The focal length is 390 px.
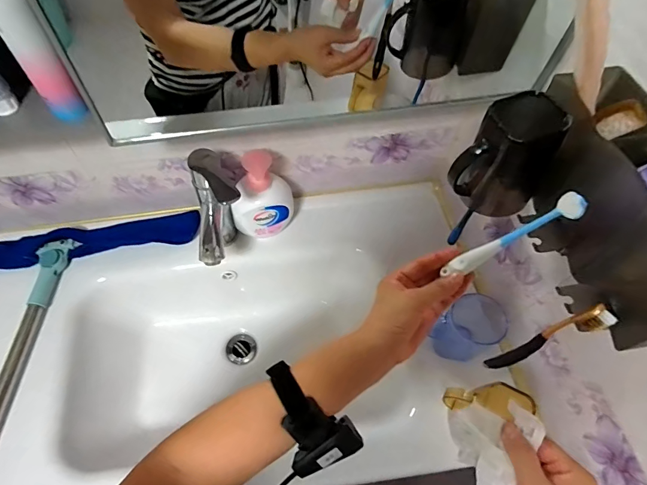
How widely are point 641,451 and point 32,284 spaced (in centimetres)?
81.5

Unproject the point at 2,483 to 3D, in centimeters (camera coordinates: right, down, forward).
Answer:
(-42.5, 32.0, 45.5)

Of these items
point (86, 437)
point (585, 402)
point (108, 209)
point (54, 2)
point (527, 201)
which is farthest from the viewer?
point (54, 2)

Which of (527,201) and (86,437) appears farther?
(86,437)

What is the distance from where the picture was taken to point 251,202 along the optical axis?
59.0 cm

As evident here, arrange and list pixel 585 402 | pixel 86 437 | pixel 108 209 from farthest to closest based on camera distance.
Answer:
pixel 108 209 > pixel 86 437 > pixel 585 402

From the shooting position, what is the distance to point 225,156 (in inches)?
24.20

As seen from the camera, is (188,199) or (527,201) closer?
(527,201)

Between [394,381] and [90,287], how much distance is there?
0.527 metres

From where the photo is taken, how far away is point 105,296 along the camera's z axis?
627mm

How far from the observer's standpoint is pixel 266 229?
2.121 ft

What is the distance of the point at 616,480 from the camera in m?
0.438

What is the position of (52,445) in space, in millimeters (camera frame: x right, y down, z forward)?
(-391, 292, 505)

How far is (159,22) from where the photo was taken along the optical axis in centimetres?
63.3

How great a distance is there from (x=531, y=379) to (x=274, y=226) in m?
0.440

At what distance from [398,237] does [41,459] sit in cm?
70.0

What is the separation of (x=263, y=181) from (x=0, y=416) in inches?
19.38

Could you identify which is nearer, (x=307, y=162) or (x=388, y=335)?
(x=388, y=335)

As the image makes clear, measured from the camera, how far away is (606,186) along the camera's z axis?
1.135 feet

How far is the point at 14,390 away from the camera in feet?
1.648

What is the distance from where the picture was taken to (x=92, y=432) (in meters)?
0.541

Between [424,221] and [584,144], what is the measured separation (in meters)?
0.436

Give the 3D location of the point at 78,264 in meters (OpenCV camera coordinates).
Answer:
(-0.417, 0.038, 0.617)
